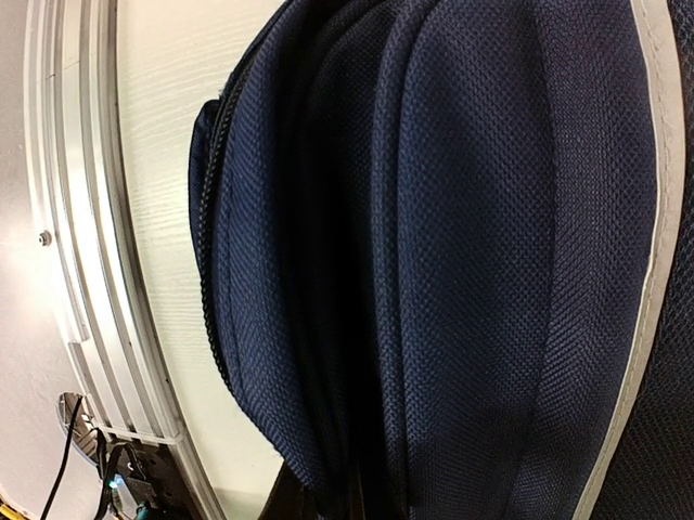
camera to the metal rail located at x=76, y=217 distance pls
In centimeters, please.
Approx. 21.5 centimeters
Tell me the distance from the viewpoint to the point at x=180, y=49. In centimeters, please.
Approx. 19.0 centimeters
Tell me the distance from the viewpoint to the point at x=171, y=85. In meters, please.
Approx. 0.197 meters
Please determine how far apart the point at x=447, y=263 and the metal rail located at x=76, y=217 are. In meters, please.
Approx. 0.253 meters
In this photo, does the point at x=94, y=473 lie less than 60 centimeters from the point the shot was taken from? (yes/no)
Yes
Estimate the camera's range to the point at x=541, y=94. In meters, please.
Approx. 0.058 meters
